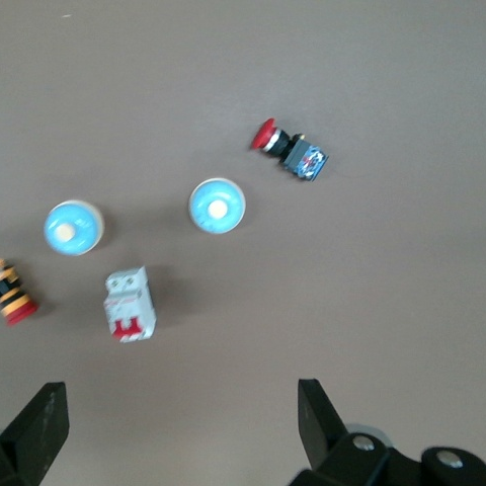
1. Give the straight-line distance between the glossy blue dome-shaped bell at 75,225 and the tool tip. Report lengths in inches.
Approx. 12.3 inches.
